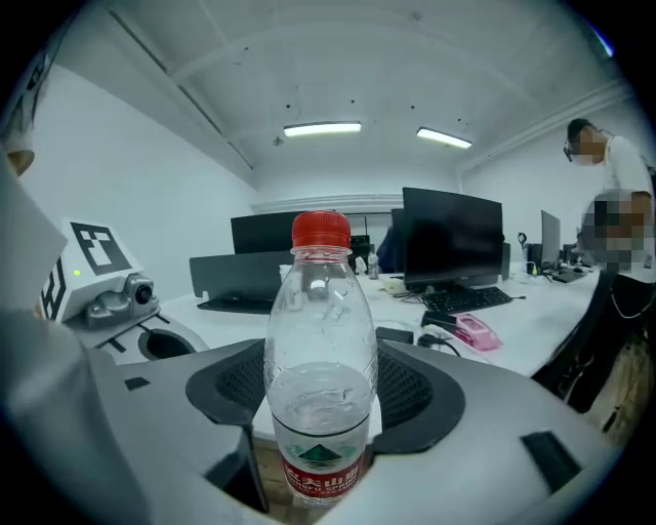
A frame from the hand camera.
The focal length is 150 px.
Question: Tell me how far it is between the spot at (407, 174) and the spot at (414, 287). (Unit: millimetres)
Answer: Approx. 3308 millimetres.

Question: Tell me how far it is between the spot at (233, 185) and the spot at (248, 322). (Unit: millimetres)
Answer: Approx. 2850 millimetres.

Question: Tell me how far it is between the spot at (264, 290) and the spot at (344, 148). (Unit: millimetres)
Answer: Approx. 3420 millimetres.

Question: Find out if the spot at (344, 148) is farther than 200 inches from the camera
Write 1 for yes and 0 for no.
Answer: 0

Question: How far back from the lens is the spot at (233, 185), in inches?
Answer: Approx. 93 inches.

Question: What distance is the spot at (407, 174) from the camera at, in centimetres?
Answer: Approx. 287 centimetres.

